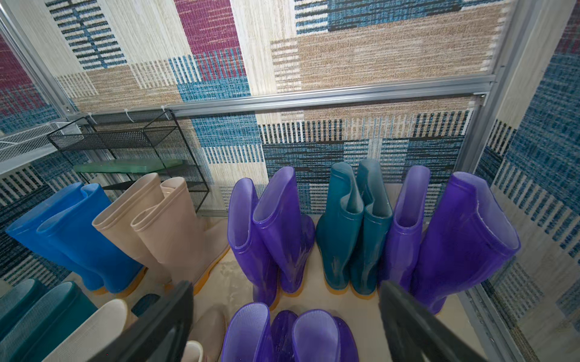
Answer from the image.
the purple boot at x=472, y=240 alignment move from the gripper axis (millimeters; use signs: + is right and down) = 277, 125
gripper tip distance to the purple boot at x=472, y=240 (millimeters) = 350
